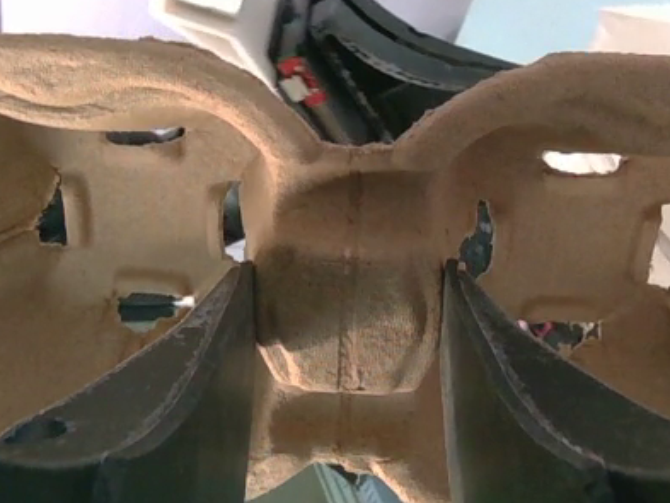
Prompt: I'd like the distance from the camera to point x=345, y=382. (in cm) Just the number.
Response: 14.8

Prompt: is point x=205, y=254 behind point x=377, y=265 depth-wise
Response: yes

Prompt: Depth of point x=444, y=52 from the viewer? (in cm) Just the number.
Response: 28.0

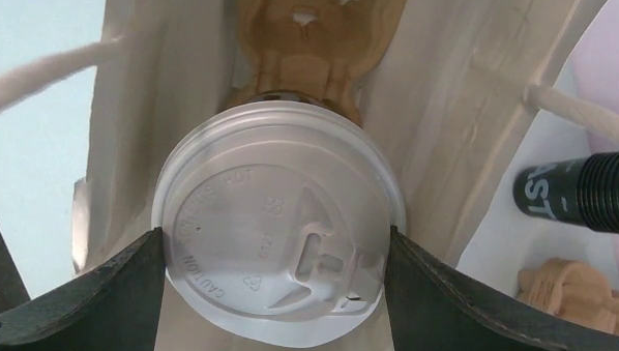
Prompt: I'd like the distance from the camera to point x=266, y=318. (in cm) Just the number.
Response: 15.2

Prompt: is point x=332, y=299 behind point x=414, y=329 depth-wise
Response: yes

Prompt: Depth of point x=585, y=179 from the viewer? (in cm) Just the number.
Response: 49.1

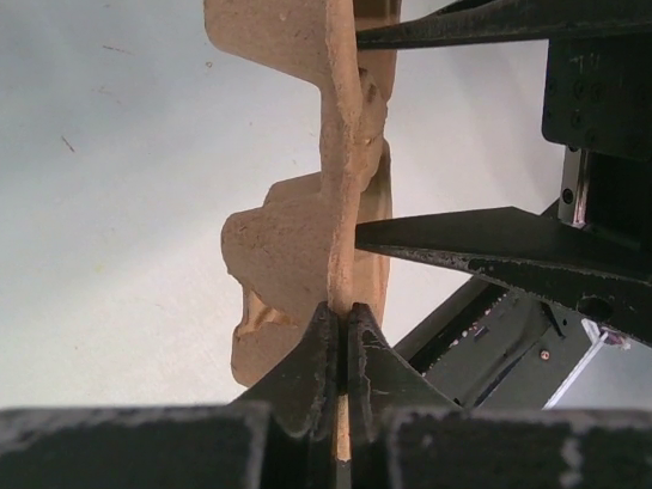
Prompt: I'd like the distance from the camera to point x=592, y=391. (in cm) Just the number.
Response: 52.1

Prompt: is point x=208, y=166 behind point x=412, y=101 depth-wise
Response: no

Prompt: Depth of point x=181, y=65 from the viewer? (in cm) Just the number.
Response: 34.2

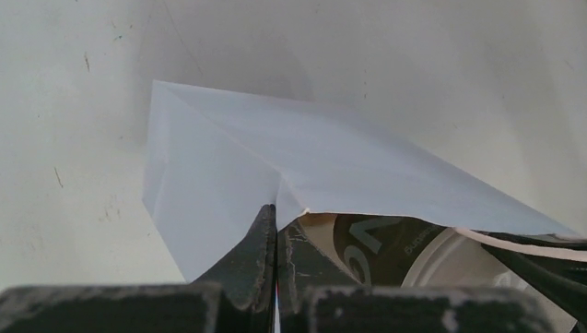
Prompt: I'd like the distance from the camera to point x=559, y=268. (in cm) Just the number.
Response: 17.1

Prompt: is point x=406, y=85 behind point x=224, y=266 depth-wise
Response: yes

Prompt: Depth of point x=96, y=251 from the viewer? (in cm) Just the number.
Response: 44.8

